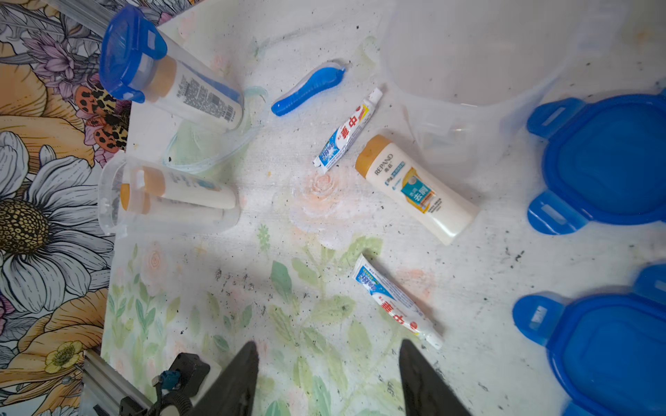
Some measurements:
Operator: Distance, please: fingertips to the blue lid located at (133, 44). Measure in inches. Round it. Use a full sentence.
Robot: The gap between the jaw tips and the blue lid located at (133, 44) is about 13 inches.
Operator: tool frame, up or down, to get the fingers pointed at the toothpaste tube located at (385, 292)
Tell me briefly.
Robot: Move the gripper down.
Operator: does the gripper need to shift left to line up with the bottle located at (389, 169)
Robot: nope
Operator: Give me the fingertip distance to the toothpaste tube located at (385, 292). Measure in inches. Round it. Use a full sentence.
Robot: From the end effector fingertips to the toothpaste tube located at (385, 292) it is 6 inches.
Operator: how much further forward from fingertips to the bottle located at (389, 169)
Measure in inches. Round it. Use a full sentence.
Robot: The remaining forward travel before the fingers are even with the bottle located at (389, 169) is 6 inches.
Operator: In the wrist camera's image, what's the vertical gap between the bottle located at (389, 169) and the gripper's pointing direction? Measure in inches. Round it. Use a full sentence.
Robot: In the gripper's frame, the bottle located at (389, 169) sits relative to its pointing line, up or down, at 1 inch up.
